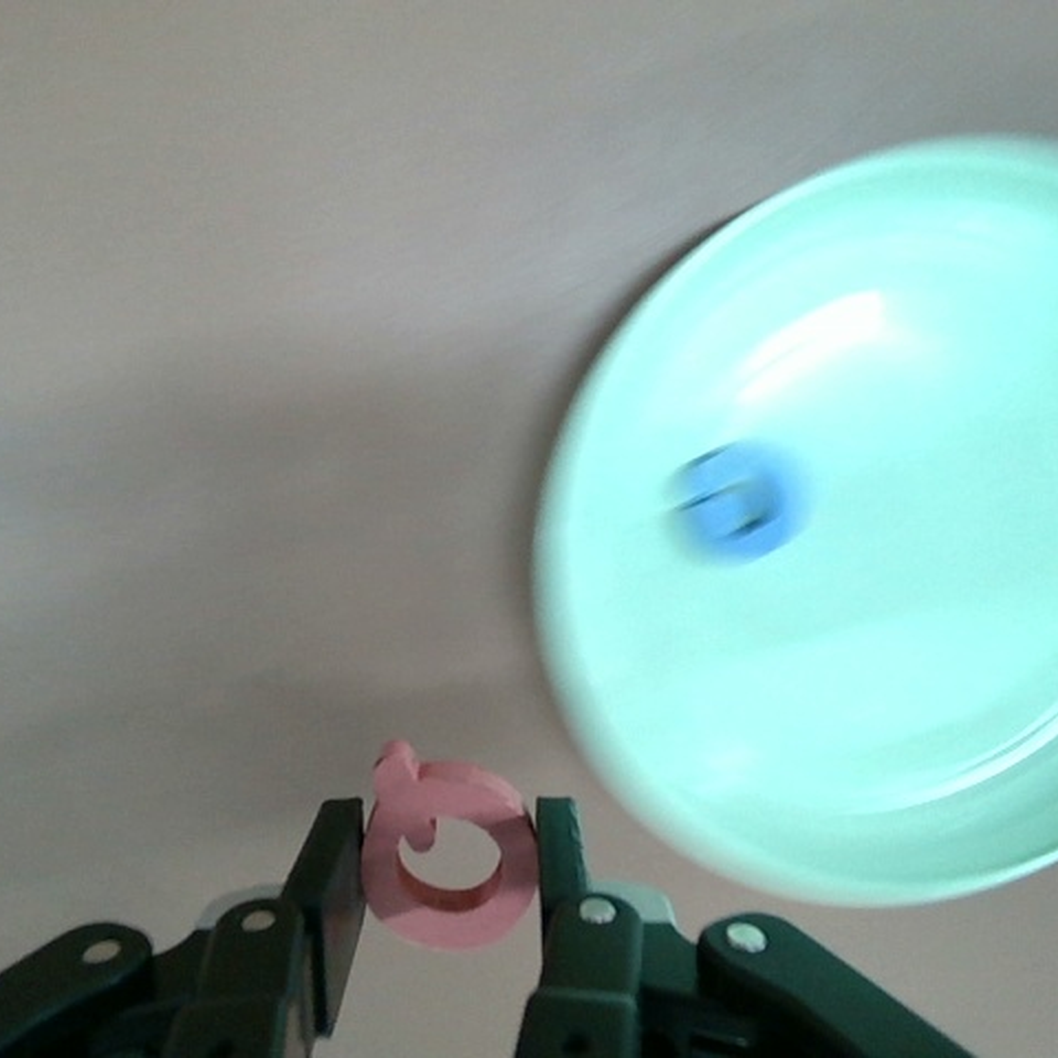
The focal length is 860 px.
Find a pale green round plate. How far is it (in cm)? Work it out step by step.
Pixel: (873, 516)
Opposite edges: (869, 157), (869, 902)
Span in pixels = 902 − 157 = 745 px
Physical span ≈ 19.6 cm
Depth = focal length × physical span ÷ span in pixels = 860 × 19.6 ÷ 745 = 22.6 cm
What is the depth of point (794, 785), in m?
0.244
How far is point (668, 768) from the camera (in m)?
0.235
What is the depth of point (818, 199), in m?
0.200
